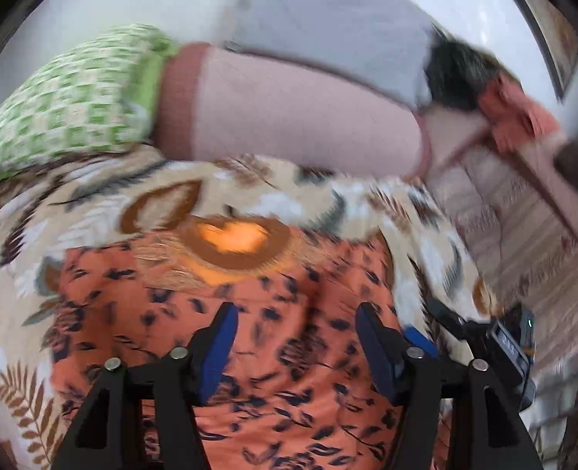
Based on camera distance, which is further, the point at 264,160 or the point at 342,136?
the point at 342,136

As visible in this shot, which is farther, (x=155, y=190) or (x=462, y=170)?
(x=462, y=170)

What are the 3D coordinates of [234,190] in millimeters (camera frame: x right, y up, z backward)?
(-95, 78, -402)

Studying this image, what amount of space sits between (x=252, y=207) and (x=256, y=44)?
0.426 m

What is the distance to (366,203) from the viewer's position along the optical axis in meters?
0.485

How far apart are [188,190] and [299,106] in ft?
1.003

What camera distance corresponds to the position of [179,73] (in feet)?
1.259

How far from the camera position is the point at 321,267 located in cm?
32.7

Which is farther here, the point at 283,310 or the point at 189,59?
the point at 189,59

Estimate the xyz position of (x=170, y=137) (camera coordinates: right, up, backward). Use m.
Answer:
(-0.254, 0.211, -0.431)

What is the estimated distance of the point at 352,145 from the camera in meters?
0.565

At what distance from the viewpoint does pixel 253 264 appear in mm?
297

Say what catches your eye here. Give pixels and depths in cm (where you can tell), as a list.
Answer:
- beige leaf-patterned blanket [103, 212]: 28.2 cm
- pink quilted bolster [296, 111]: 48.0 cm
- green checked pillow [72, 96]
- grey pillow [335, 23]

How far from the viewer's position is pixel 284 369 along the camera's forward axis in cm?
22.1

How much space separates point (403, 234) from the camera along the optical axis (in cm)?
46.5

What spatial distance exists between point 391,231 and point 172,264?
409 millimetres

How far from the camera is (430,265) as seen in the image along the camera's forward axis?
414 millimetres

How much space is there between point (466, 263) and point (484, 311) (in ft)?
0.480
